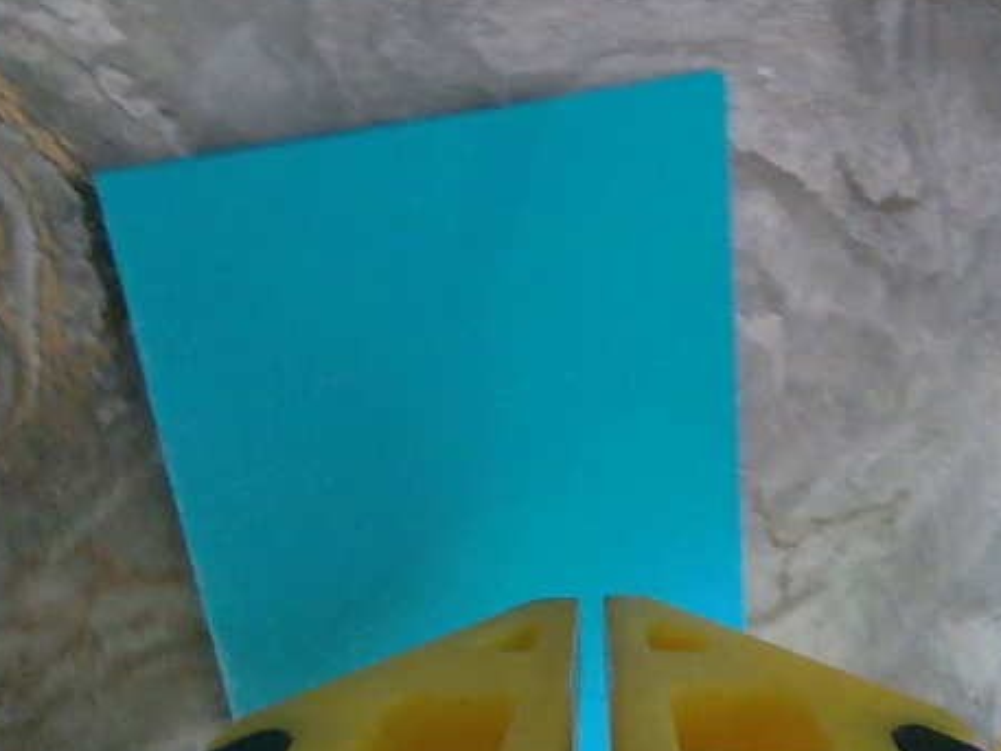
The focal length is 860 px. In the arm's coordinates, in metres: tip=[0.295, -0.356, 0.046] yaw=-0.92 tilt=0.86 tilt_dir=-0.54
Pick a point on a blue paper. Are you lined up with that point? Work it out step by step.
Blue paper: at (436, 351)
Going straight down, the gripper lands at: (441, 572)
Error right in the picture ≈ 0.000 m
Error up in the picture ≈ 0.029 m
Picture right, in the arm's axes = (cos(yaw), sin(yaw)) = (cos(-0.92), sin(-0.92)) = (0.606, -0.796)
Picture up, in the arm's axes = (-sin(yaw), cos(yaw)) = (0.796, 0.606)
Move = error right × picture right + error up × picture up = 0.000 × (0.606, -0.796) + 0.029 × (0.796, 0.606) = (0.023, 0.018) m
Goal = tip + move = (0.295, -0.356) + (0.023, 0.018) = (0.318, -0.338) m
Length of the move = √(0.023² + 0.018²) = 0.029 m
Lined up (within 0.02 m)? 0.029 ≥ 0.02, so no
